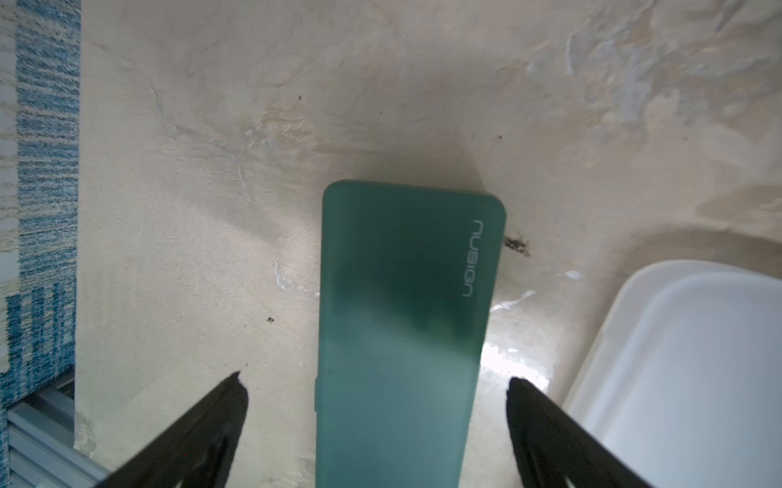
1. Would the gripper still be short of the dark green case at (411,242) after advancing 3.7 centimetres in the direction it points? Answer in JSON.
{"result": false}
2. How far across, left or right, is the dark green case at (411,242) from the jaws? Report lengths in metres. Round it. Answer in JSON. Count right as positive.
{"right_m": 0.01}
